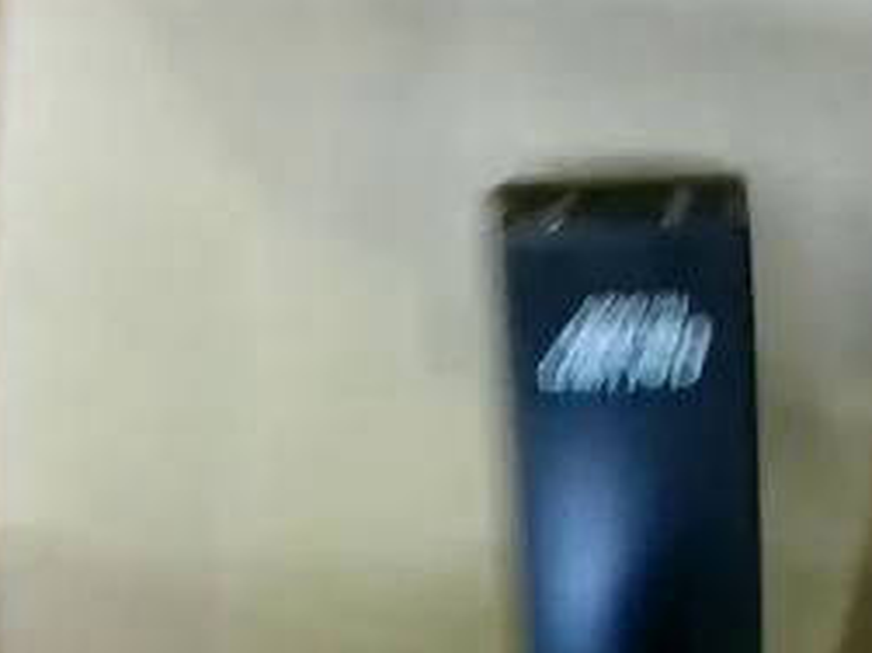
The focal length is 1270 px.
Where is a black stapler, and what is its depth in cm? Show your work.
Pixel: (623, 494)
Edge pixels: (524, 648), (760, 634)
Apparent span = √((760 − 524)² + (648 − 634)²) = 236 px
Real span ≈ 2.9 cm
Depth = focal length × real span ÷ apparent span = 1270 × 2.9 ÷ 236 = 15.6 cm
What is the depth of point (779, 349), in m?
0.191
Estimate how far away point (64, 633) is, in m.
0.234
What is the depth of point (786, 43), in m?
0.175
